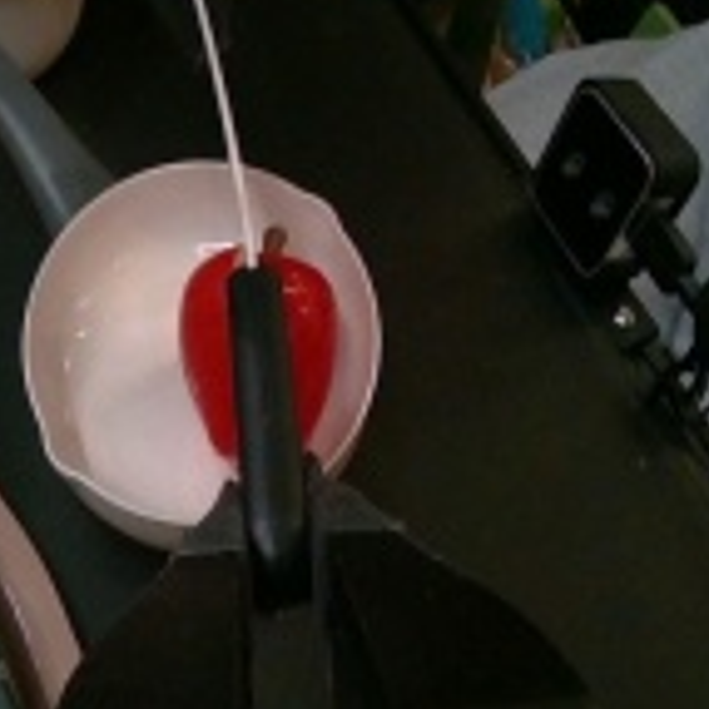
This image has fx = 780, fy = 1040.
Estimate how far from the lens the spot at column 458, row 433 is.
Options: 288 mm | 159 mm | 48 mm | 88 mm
288 mm
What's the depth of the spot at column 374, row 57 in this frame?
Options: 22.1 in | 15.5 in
15.5 in
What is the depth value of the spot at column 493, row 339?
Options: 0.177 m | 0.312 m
0.312 m
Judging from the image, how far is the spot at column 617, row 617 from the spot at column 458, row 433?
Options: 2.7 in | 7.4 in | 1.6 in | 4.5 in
2.7 in
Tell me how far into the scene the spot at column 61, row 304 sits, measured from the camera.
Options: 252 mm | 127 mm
252 mm
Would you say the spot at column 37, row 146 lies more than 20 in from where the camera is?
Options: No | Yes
No
